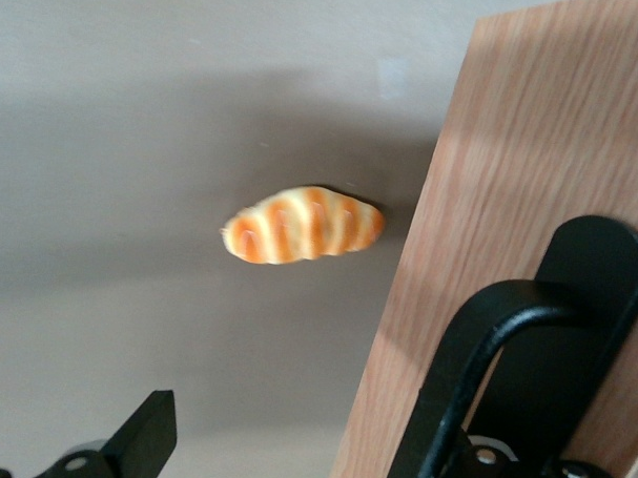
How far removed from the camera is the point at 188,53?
11.64 inches

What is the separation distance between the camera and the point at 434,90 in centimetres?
34.7

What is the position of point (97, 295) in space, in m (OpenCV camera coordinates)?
(-0.187, 0.048, 0.343)

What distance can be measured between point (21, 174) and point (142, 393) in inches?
8.61

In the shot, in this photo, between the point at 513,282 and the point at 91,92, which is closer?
the point at 513,282

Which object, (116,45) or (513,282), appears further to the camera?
(116,45)

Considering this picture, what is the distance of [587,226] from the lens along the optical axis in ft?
0.347

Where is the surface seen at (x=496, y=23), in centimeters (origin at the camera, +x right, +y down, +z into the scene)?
(6.6, -8.0, 15.1)

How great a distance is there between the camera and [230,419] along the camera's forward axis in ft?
1.384

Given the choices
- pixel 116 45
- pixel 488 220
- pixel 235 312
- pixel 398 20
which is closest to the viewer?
pixel 488 220

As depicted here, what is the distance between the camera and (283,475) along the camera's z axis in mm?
470

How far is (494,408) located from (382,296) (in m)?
0.285

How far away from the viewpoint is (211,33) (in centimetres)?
29.5

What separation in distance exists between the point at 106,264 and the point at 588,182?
0.337 meters

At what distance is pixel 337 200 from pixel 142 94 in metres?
0.166

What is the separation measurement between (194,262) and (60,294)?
0.111 m

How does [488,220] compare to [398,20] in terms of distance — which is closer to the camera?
[488,220]

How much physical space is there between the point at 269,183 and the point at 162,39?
0.129 metres

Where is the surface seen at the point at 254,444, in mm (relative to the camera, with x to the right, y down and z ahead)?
(-70, 226, 442)

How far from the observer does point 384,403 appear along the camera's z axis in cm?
18.6

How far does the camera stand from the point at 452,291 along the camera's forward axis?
0.507 ft

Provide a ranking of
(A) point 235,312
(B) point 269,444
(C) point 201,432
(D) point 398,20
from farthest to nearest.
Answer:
(B) point 269,444 → (C) point 201,432 → (A) point 235,312 → (D) point 398,20

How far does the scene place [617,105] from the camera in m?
0.106
